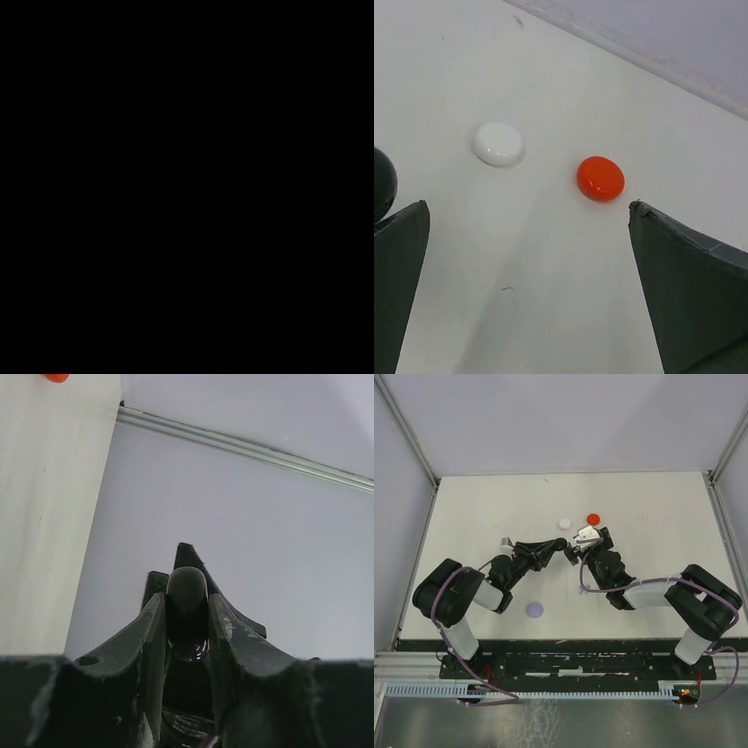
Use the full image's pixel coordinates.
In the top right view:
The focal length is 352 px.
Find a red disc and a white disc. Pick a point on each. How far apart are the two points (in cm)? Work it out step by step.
Red disc: pixel (600, 177), depth ≈ 34.5 cm
White disc: pixel (498, 144), depth ≈ 33.5 cm
Difference across the image ≈ 10.4 cm
Depth difference = 34.5 - 33.5 = 1.0 cm
Distance = √(difference across the image² + depth difference²) = √(10.4² + 1.0²) = 10.4 cm
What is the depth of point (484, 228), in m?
0.30
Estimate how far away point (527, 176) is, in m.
0.34
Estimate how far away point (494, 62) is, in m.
0.44
